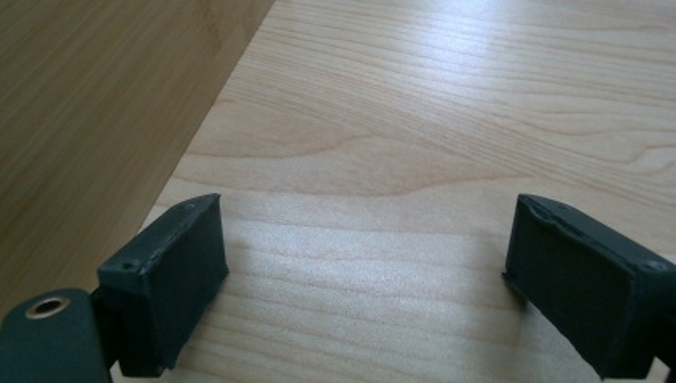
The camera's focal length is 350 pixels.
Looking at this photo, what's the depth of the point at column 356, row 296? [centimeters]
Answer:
9.7 cm
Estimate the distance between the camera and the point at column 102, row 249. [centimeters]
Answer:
9.4 cm
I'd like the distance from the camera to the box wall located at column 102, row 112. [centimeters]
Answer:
8.8 cm
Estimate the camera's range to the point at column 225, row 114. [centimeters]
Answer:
12.9 cm
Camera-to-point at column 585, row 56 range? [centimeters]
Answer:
14.4 cm
